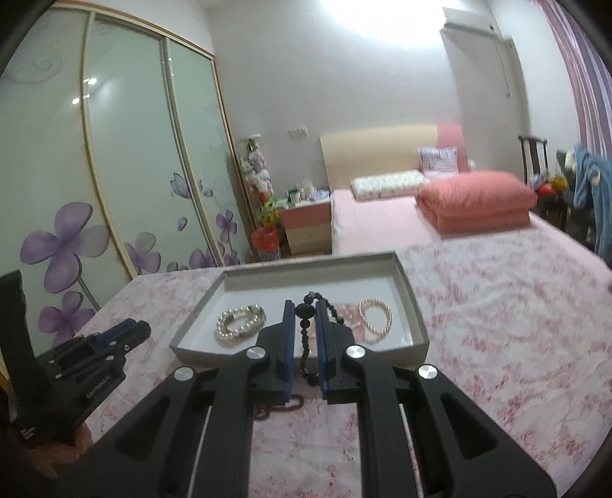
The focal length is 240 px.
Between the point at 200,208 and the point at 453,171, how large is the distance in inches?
86.91

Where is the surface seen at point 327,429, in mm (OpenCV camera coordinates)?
(21, 167, 172)

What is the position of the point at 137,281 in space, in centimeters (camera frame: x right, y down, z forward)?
(-51.4, 9.6, 58.4)

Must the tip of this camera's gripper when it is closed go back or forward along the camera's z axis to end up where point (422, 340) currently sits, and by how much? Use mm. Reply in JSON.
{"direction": "forward", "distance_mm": 89}

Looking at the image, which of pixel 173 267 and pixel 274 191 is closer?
pixel 173 267

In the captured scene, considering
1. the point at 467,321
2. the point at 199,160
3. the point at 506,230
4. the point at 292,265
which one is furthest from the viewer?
the point at 199,160

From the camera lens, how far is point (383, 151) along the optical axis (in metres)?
1.975

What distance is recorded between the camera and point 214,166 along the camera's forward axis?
1.816m

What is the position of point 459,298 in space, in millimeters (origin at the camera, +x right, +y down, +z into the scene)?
(222, 70, 279)

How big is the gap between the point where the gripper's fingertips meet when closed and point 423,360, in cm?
17.0

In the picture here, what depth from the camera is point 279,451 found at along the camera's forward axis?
0.508 ft

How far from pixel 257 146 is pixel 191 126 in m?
0.713

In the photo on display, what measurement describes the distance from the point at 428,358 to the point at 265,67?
2545 mm

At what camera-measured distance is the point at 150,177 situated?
111.3cm

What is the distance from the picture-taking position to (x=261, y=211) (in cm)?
226.1

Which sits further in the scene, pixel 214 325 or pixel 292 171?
pixel 292 171

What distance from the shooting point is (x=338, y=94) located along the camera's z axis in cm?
185.7

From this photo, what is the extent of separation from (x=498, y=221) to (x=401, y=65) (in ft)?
5.851

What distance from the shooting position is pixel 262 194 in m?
2.173

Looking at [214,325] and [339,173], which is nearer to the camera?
[214,325]

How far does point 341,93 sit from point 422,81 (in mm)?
853

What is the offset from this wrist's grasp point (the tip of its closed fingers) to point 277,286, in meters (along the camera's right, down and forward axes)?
(-0.051, 0.028, 0.286)

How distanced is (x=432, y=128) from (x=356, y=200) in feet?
3.695

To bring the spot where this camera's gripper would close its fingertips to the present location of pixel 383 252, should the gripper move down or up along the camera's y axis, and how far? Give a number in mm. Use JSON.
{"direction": "up", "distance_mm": 33}

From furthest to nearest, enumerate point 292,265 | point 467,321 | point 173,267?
point 173,267
point 292,265
point 467,321

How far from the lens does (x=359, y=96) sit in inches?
72.35

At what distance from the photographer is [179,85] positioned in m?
1.284
